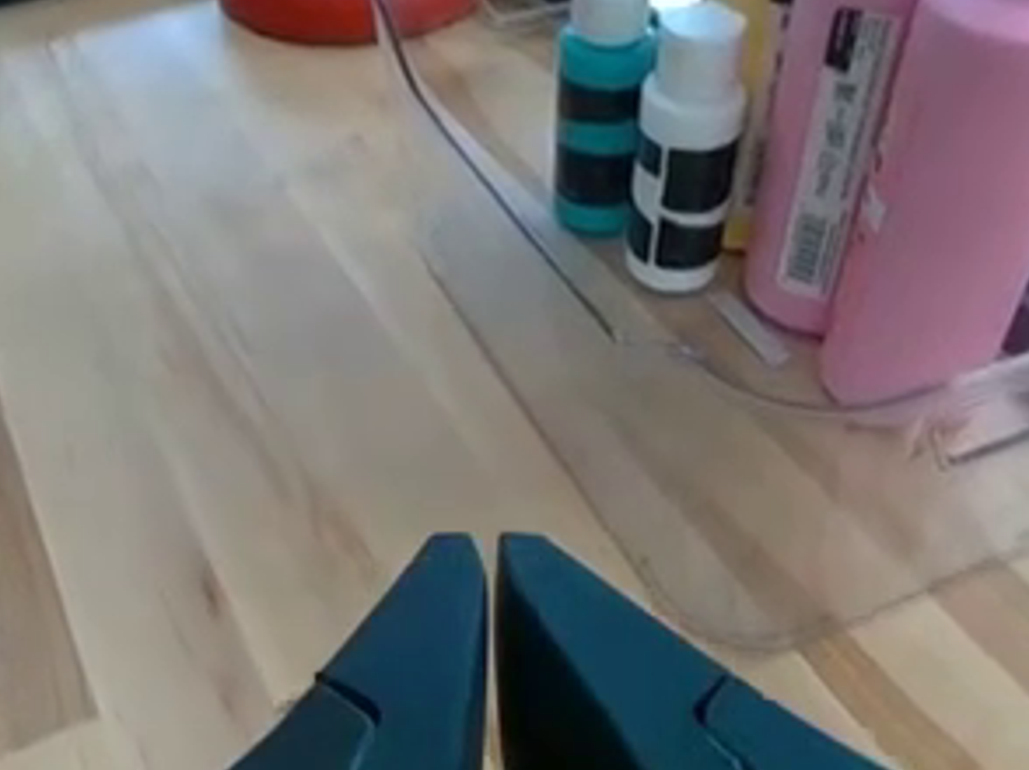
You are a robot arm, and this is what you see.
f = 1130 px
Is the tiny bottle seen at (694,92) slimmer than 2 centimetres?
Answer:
nope
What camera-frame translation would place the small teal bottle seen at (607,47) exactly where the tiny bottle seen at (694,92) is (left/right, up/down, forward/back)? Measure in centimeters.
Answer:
2.3 centimetres right, 2.3 centimetres down, 2.7 centimetres back
